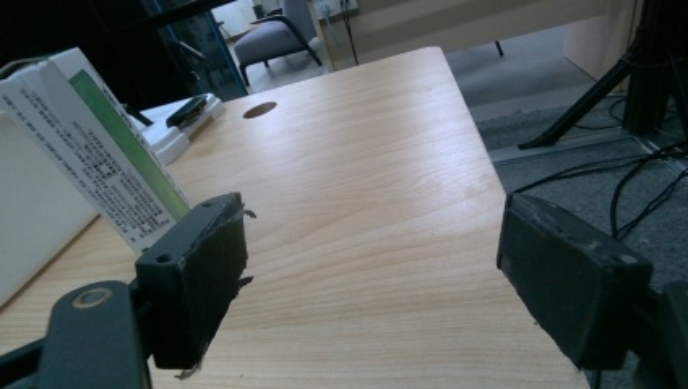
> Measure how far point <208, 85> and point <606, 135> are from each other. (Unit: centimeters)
181.0
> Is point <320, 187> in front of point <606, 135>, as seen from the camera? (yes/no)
Yes
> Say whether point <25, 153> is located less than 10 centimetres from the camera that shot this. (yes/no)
No
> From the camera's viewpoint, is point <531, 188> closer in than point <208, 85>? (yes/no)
Yes
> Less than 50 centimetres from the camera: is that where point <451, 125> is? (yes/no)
Yes
